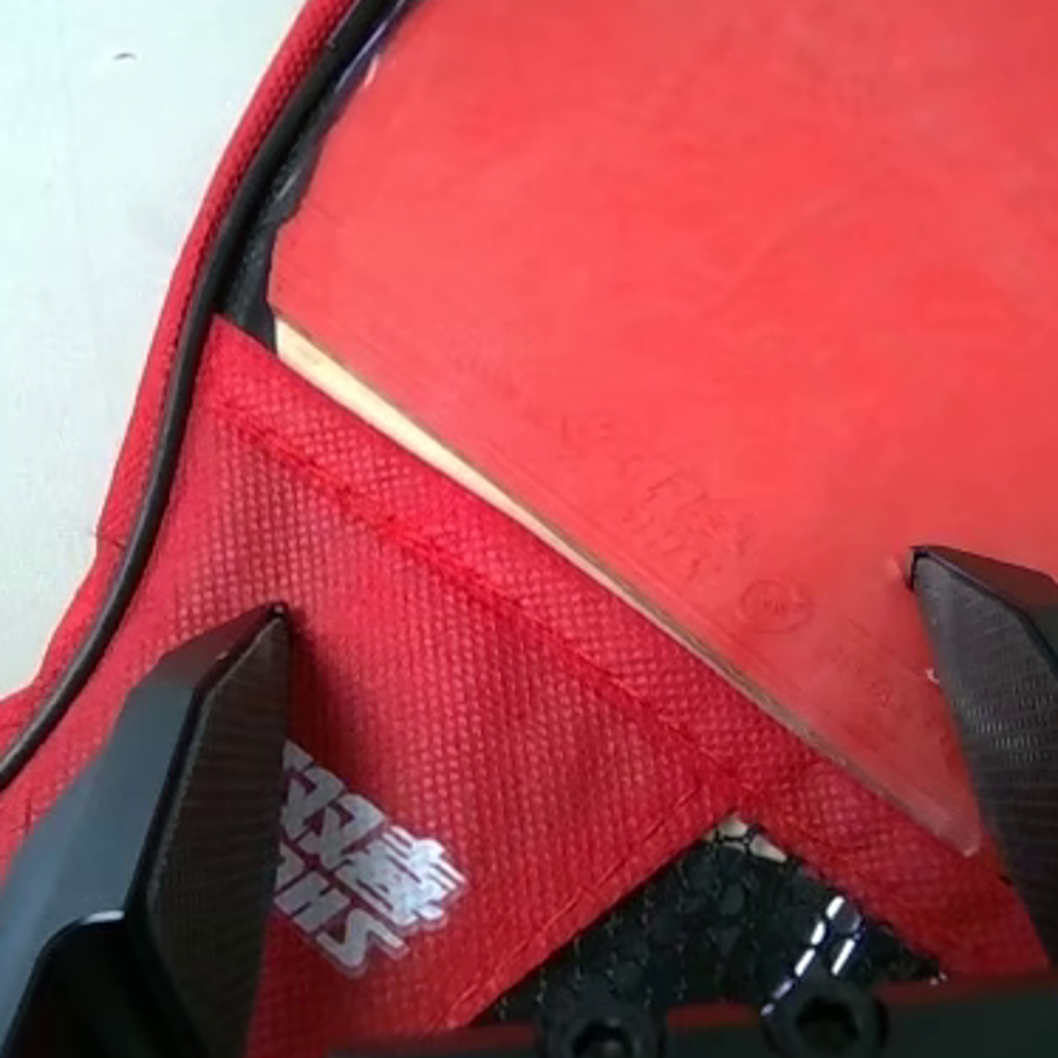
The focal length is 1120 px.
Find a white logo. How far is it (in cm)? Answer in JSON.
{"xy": [369, 864], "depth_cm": 14.2}
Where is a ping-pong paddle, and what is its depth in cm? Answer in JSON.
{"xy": [932, 244], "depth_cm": 16.5}
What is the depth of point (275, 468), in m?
0.157
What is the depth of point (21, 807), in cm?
14.7
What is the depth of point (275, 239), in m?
0.169
